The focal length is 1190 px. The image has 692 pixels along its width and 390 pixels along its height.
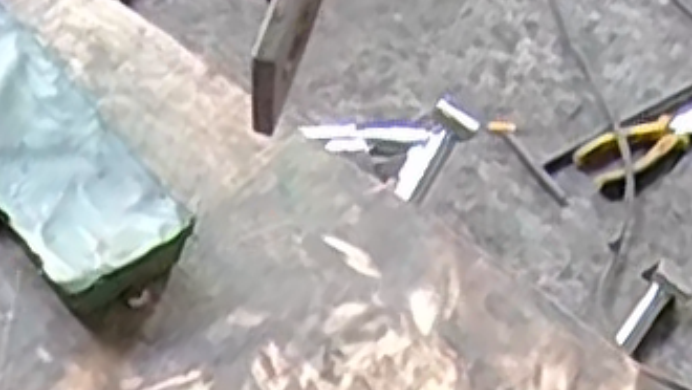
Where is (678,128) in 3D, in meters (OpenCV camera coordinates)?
(0.334, -0.066, 1.188)

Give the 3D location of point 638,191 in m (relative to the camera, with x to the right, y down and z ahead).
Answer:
(0.281, -0.003, 1.132)

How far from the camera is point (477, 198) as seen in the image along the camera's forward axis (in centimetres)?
112.8

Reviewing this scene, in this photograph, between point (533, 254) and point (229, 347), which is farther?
point (533, 254)

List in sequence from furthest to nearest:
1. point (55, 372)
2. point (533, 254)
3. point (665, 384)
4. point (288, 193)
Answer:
point (533, 254) → point (665, 384) → point (288, 193) → point (55, 372)

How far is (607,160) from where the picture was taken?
45.09 inches

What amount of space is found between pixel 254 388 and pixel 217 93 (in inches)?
6.67

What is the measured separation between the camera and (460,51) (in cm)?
125.5

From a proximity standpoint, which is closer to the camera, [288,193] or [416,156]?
[288,193]

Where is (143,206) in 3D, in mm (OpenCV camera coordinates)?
(-88, 5, 520)

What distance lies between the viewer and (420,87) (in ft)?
3.97

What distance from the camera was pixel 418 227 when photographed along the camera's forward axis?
562mm

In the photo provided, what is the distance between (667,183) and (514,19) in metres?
0.26

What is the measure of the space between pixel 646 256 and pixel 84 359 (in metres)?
0.70

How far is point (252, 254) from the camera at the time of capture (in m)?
0.55

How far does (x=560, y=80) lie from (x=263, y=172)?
70.9 cm

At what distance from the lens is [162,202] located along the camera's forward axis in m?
0.52

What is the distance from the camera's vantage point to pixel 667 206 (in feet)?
3.73

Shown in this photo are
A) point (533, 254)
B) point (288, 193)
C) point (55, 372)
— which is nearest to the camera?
point (55, 372)

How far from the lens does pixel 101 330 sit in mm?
519

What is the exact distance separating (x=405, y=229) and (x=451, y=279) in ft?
0.11

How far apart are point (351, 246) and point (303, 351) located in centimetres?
6.1

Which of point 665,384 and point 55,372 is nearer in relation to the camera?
point 55,372
